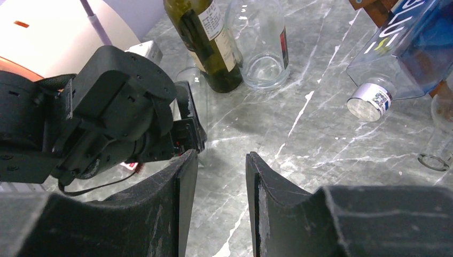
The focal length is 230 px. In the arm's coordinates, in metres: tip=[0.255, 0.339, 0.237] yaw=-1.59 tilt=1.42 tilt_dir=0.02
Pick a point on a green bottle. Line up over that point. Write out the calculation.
Green bottle: pixel (205, 37)
Where the gripper would land: (272, 218)
Error right in the image ~ -0.058 m
Error up in the image ~ 0.239 m
Image right, in the arm's axes = (cos(yaw), sin(yaw)) = (cos(-1.59), sin(-1.59)) = (-0.019, -1.000)
Image up, in the arm's axes = (-sin(yaw), cos(yaw)) = (1.000, -0.019)
Move = error right * image right + error up * image up = -0.058 * (-0.019, -1.000) + 0.239 * (1.000, -0.019) = (0.240, 0.053) m
New position = tip + move = (0.255, 0.339) + (0.240, 0.053) = (0.495, 0.392) m
Distance to move = sqrt(0.240**2 + 0.053**2) = 0.246 m
Lined up already (within 0.02 m)? 0.246 >= 0.02, so no
